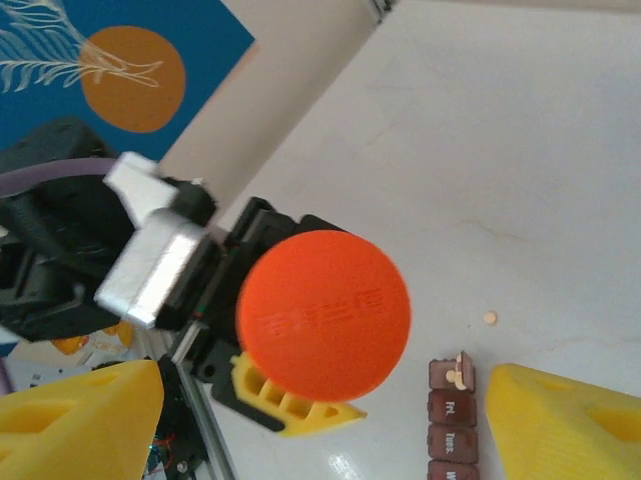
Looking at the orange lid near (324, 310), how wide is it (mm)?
49 millimetres

